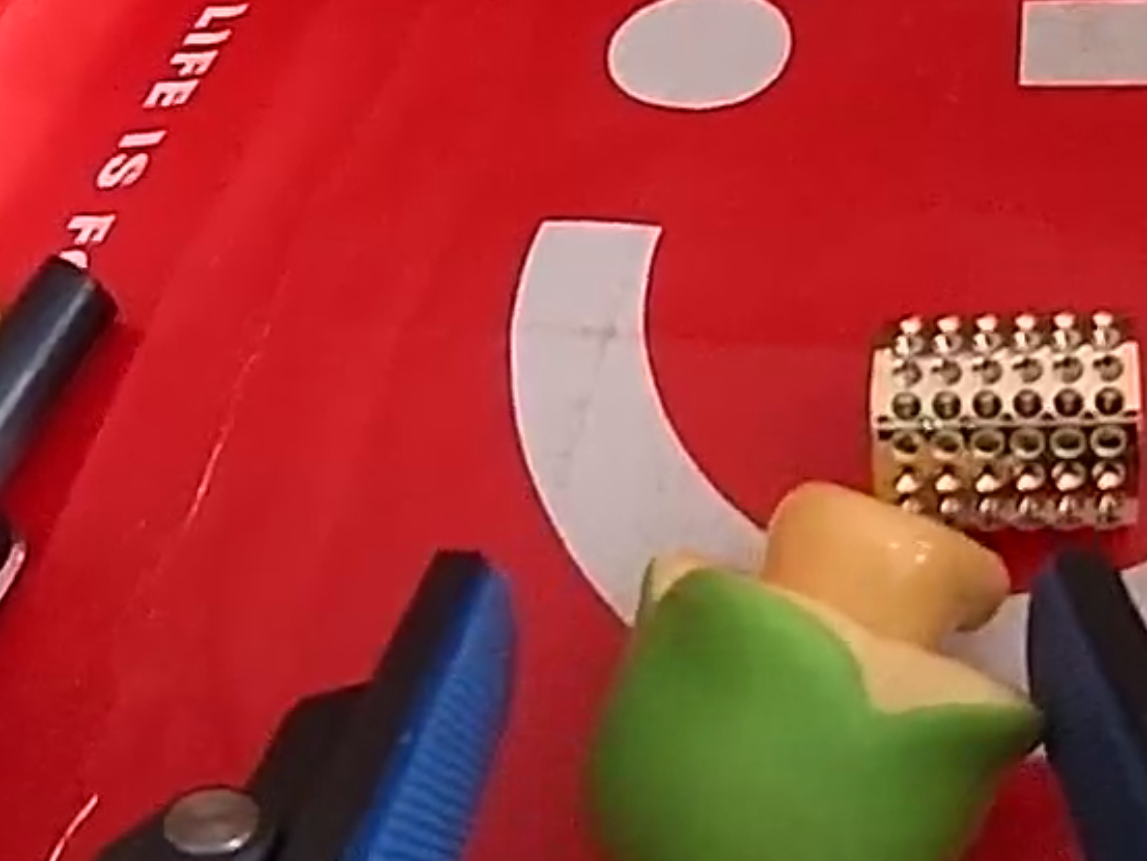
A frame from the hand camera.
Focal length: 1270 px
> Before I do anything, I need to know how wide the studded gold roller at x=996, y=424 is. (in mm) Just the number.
29
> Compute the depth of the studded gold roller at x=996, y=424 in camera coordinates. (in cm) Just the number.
13.5
